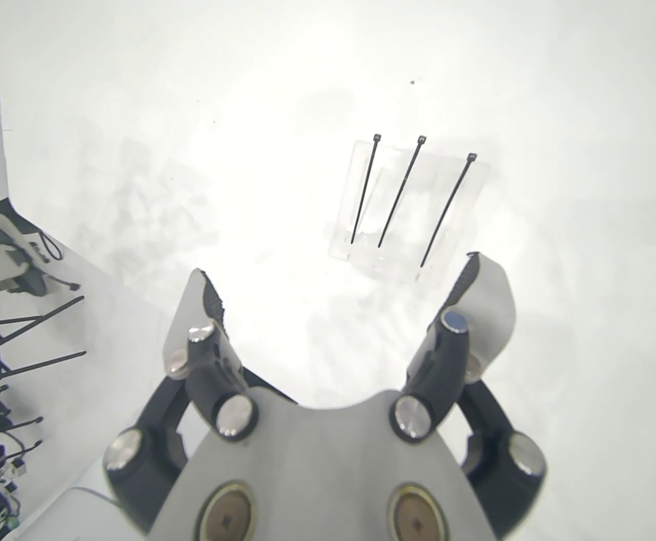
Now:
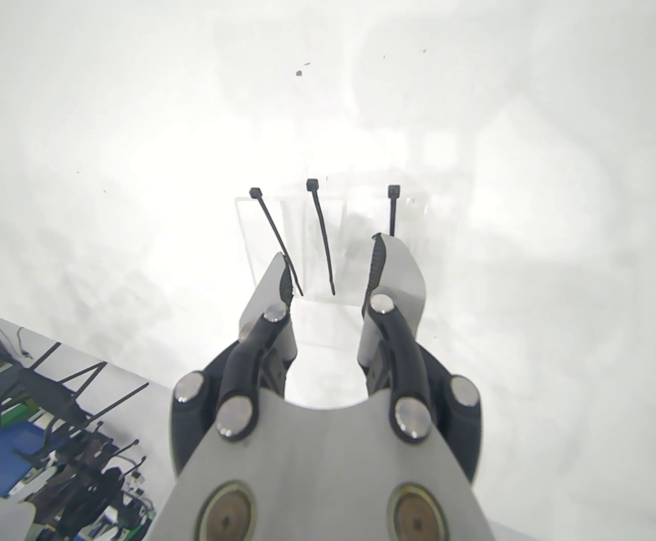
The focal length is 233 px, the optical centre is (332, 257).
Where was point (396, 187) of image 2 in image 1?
[474, 156]
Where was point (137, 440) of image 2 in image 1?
[41, 418]
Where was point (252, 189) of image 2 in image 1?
[375, 135]
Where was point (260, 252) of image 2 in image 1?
[330, 200]
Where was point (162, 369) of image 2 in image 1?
[176, 296]
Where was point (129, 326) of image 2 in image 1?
[165, 246]
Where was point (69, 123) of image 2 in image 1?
[215, 63]
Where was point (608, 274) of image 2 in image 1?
[577, 267]
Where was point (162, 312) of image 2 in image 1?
[208, 237]
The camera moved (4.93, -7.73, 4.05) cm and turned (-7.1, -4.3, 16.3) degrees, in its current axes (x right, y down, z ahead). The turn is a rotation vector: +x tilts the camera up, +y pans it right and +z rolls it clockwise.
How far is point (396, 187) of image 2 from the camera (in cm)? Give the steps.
In image 1: (474, 156)
Lens distortion: small
Corrected for the turn = (474, 156) rotated by (7.1, 4.3, -16.3) degrees = (468, 69)
Shift in y = 69 - 187 = -118 px
Pixels from centre = 69 - 257 = -188 px
Depth = (focal length * move down - pixels from centre * move ahead) / shift = (233 * (-7.73) - (-188) * 4.05) / (-118) = (-1801.09 - (-761.4)) / (-118) = -1039.69 / (-118) = 8.8 cm
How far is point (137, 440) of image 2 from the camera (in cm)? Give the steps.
In image 1: (41, 418)
Lens distortion: too large to triangulate
Depth ~ 288.9 cm
